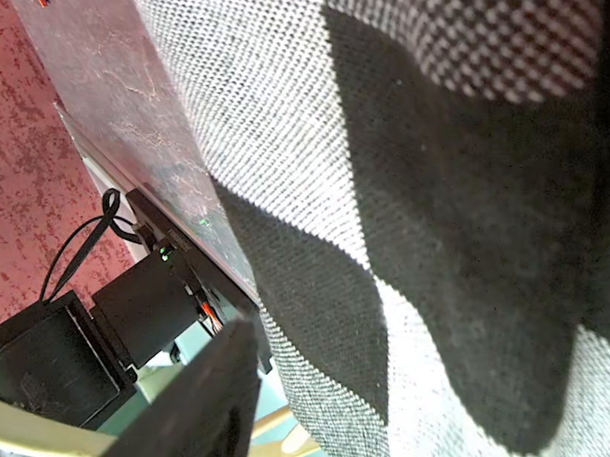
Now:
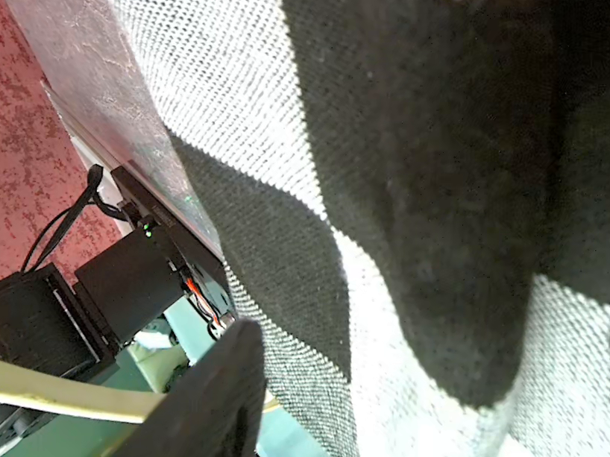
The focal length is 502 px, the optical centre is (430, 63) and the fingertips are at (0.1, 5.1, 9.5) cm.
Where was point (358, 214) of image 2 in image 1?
[403, 266]
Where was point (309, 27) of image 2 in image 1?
[362, 99]
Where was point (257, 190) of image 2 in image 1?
[300, 239]
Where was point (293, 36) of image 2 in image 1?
[345, 106]
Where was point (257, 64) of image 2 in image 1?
[307, 127]
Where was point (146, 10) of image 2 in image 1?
[201, 75]
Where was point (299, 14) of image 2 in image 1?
[353, 88]
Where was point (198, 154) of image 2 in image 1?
[243, 203]
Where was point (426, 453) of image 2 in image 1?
out of view
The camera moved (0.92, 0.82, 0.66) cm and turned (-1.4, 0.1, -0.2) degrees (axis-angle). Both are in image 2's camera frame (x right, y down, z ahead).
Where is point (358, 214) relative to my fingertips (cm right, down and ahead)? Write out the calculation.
In image 1: (403, 266)
Lens distortion: small
With the camera's turn undone = (403, 266) rotated by (1.4, -0.1, 0.2) degrees = (402, 252)
Parallax in x = 402 - 358 = 44 px
Pixels from centre = 402 - 430 = -28 px
Depth = (focal length × move right - pixels from centre × move ahead) / parallax = (502 × 0.92 - (-28) × 0.66) / 44 = (461.84 - (-18.48)) / 44 = 480.32 / 44 = 10.9 cm
Right of the camera ≈ -1.6 cm
Down from the camera ≈ 3.1 cm
Offset = (right, down, depth) - fingertips = (-1.6, 3.1, 10.9) - (0.1, 5.1, 9.5) = (-1.7, -2.0, 1.4) cm
Would closing now pinch that exact spot? no
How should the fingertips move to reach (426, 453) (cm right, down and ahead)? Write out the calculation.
In image 1: out of view, so can't triangulate
Depth by eye ≈ 10.6 cm
Right of the camera ≈ -0.1 cm
Down from the camera ≈ 7.7 cm
Offset = (right, down, depth) - fingertips = (-0.1, 7.7, 10.6) - (0.1, 5.1, 9.5) = (-0.2, 2.6, 1.1) cm
Would closing now pinch that exact spot? no
